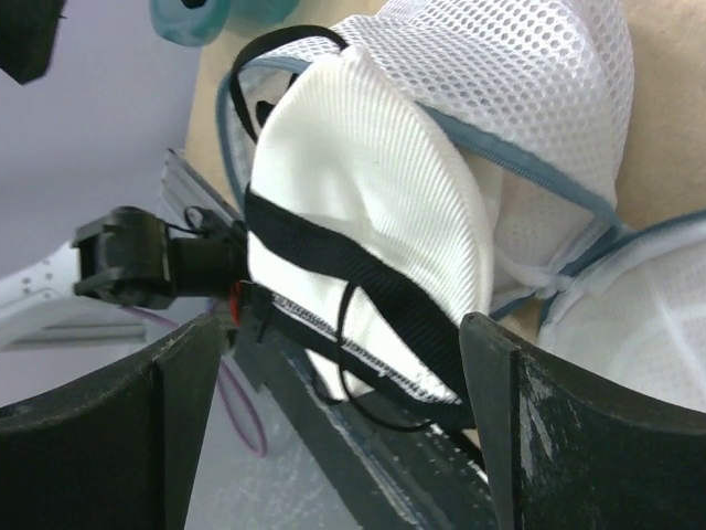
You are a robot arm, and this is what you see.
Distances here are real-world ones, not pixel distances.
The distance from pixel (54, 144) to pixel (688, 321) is 28 in.
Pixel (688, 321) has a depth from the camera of 8 in.
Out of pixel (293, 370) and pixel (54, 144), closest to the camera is pixel (293, 370).
